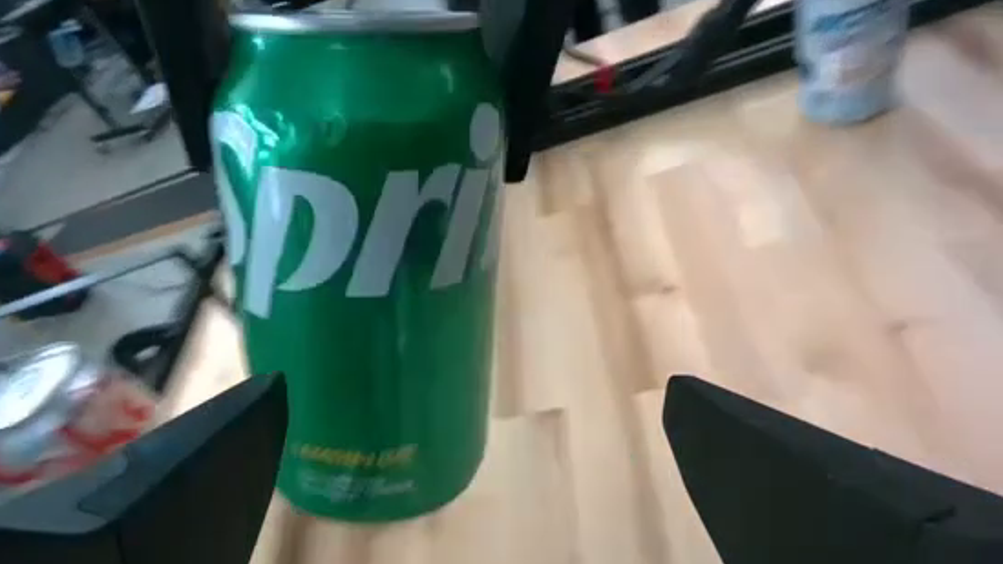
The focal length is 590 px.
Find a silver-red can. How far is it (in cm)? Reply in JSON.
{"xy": [72, 407], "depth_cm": 29.6}
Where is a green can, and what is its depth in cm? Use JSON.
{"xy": [358, 117], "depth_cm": 10.6}
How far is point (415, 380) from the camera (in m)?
0.14
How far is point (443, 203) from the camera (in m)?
0.12
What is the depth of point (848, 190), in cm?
37.8
